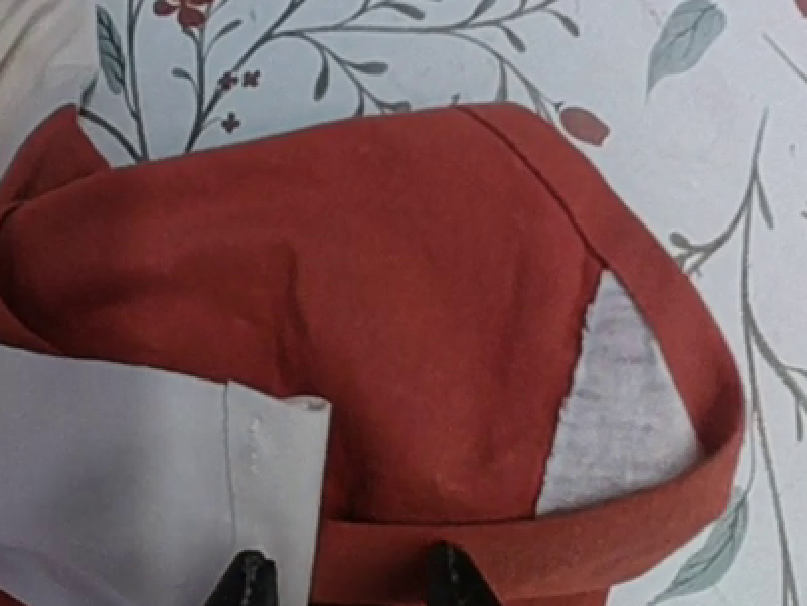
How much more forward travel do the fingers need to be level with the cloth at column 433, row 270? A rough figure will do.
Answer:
1 in
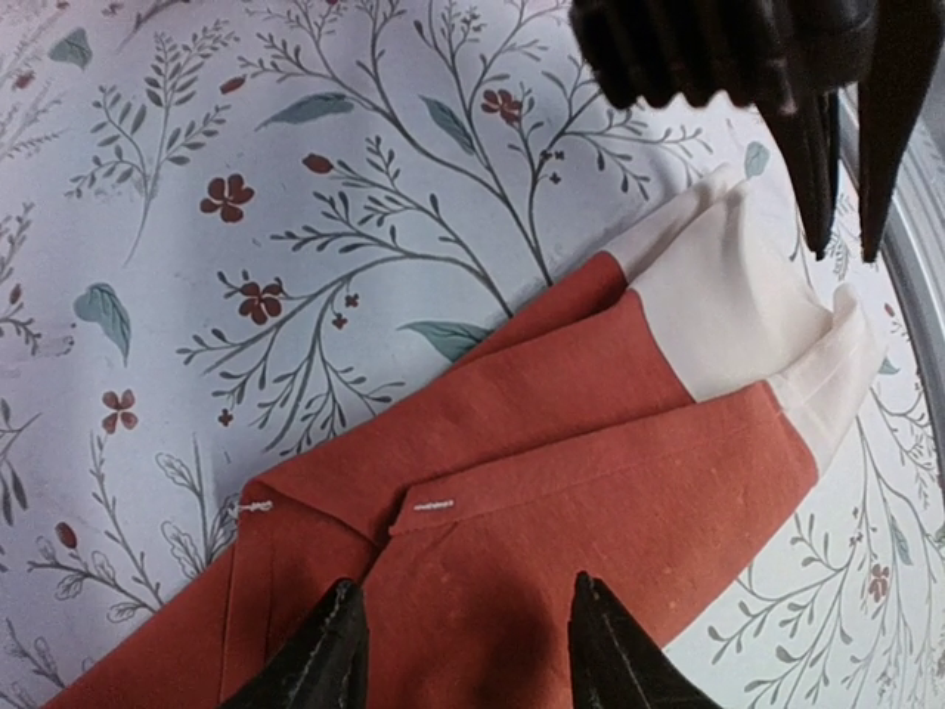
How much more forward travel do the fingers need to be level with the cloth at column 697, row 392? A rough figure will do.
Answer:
2 in
